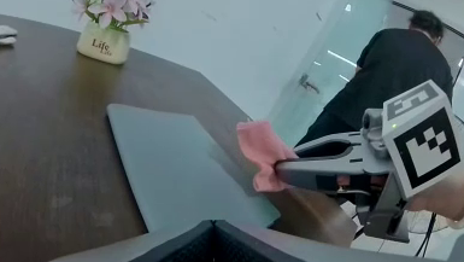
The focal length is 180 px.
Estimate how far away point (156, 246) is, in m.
0.075
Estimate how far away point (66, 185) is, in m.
0.129
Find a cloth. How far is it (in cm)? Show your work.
Position in the image: (260, 155)
Edge pixels: (250, 160), (289, 146)
Size in pixels = √((289 − 250)² + (160 − 146)²) = 41 px
Actual size ≈ 5.3 cm
Depth = focal length × actual size ÷ size in pixels = 180 × 5.3 ÷ 41 = 23.3 cm
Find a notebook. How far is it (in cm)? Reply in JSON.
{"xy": [178, 167], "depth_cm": 20.7}
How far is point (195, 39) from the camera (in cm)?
74.5
